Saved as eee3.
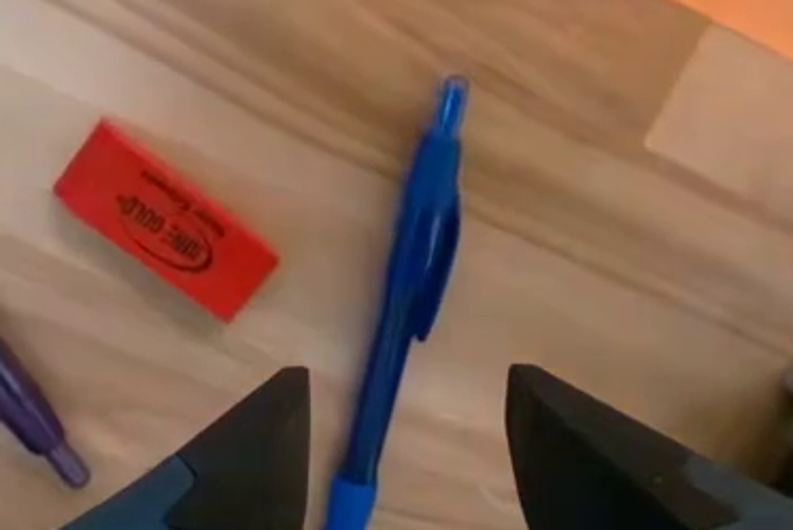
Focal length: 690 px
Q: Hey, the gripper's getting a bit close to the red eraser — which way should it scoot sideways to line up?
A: left
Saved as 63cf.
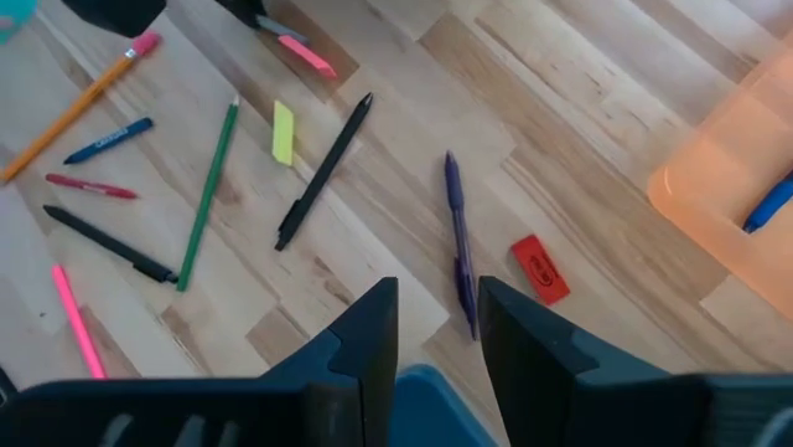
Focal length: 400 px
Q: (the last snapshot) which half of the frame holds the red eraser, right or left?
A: right
